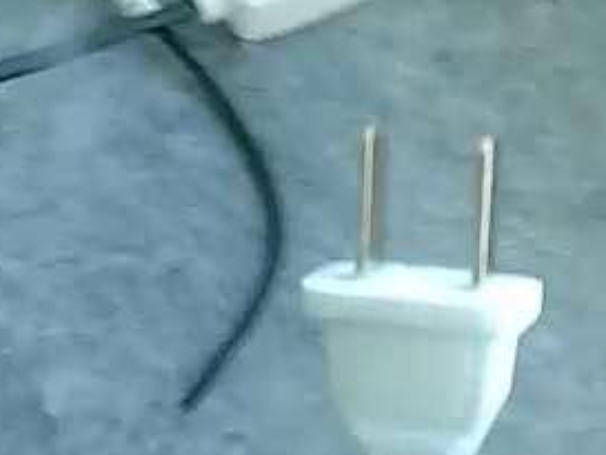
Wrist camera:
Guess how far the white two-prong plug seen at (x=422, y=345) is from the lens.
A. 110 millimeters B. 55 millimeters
A
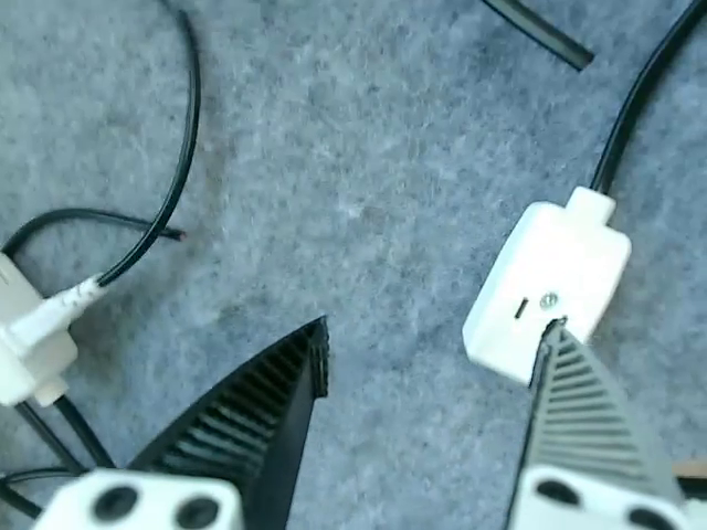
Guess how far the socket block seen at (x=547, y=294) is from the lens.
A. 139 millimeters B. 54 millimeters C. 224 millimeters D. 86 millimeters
A
